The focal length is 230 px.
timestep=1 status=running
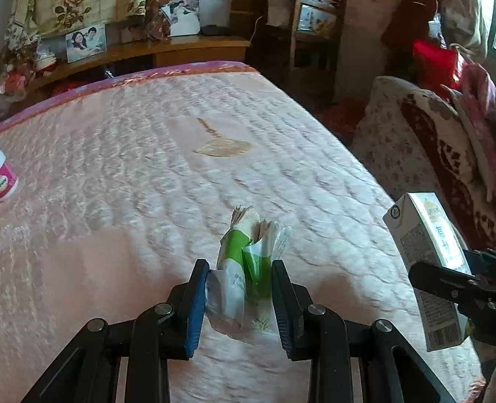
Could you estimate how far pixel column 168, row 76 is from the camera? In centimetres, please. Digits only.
45
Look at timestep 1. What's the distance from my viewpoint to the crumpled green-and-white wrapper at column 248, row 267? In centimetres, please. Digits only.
11
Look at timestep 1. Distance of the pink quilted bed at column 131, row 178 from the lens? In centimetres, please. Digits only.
23
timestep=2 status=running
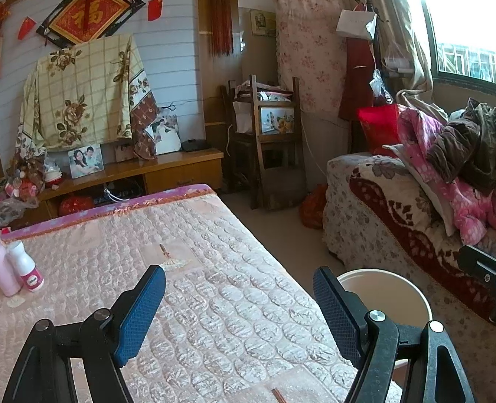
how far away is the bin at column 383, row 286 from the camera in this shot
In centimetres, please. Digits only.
47
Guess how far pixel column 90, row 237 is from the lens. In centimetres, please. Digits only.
50
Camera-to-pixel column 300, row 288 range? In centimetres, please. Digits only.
35
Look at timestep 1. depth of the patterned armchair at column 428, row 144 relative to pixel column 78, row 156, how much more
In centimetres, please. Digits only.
30
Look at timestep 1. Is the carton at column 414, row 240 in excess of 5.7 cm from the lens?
Yes.
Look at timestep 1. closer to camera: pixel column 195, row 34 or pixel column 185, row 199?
pixel column 185, row 199
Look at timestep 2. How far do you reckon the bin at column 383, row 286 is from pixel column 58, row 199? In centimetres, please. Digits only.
173
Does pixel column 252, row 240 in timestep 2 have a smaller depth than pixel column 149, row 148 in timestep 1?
No.
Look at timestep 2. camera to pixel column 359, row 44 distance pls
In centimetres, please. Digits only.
109
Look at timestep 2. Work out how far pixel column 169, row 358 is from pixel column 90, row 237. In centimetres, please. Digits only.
43
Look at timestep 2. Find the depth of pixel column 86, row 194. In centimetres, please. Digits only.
128
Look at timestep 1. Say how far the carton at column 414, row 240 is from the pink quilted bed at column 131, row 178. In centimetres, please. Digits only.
27
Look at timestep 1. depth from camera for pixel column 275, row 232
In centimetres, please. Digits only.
13
